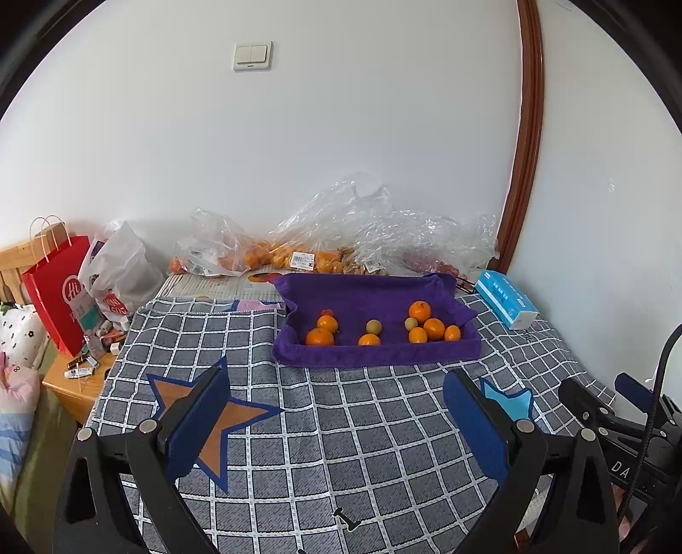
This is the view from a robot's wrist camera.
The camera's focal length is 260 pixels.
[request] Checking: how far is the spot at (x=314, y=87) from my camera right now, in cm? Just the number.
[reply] 46.3
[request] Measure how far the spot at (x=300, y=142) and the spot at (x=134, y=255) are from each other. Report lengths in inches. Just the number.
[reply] 18.8
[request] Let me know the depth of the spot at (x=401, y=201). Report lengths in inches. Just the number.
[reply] 25.7
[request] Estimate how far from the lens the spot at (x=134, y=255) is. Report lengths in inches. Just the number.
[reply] 19.0
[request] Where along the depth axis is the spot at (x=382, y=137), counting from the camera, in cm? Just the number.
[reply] 55.2
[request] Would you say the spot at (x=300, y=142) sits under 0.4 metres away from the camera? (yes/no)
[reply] No.
